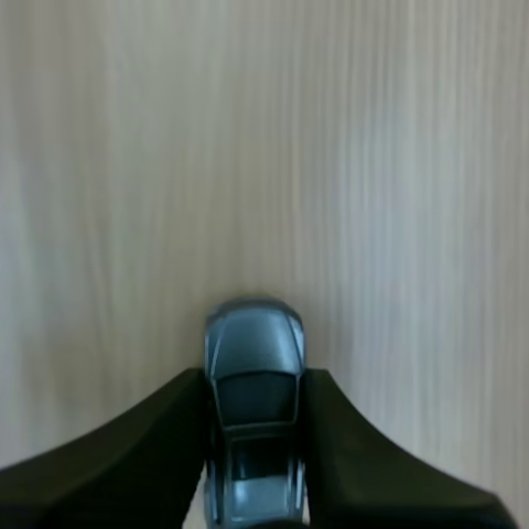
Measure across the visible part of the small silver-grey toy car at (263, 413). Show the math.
Real span ~ 2.1 cm
Endpoints: (211, 413), (298, 413)
Span in pixels = 298 - 211 = 87 px
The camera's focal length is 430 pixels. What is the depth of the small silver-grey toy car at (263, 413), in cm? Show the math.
Distance = focal length * real span / span in pixels = 430 * 2.1 / 87 = 10.4 cm
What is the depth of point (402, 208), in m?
0.118
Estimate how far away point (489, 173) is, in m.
0.122
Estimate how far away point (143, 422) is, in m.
0.078
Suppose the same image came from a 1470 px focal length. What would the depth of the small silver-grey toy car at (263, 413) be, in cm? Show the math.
Distance = focal length * real span / span in pixels = 1470 * 2.1 / 87 = 35.5 cm
